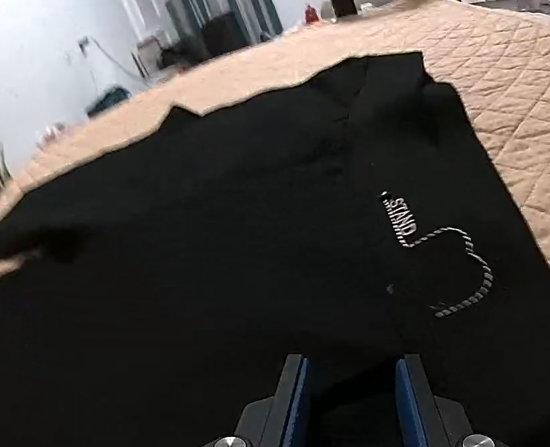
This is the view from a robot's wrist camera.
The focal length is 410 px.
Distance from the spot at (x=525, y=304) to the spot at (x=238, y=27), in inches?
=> Straight line: 171.3 inches.
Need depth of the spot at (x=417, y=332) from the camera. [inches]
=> Roughly 5.0 inches from the viewpoint.
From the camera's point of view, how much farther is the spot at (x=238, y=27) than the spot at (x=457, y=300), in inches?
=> Depth difference is 149.2 inches.
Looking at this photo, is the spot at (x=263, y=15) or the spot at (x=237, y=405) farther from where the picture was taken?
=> The spot at (x=263, y=15) is further away.
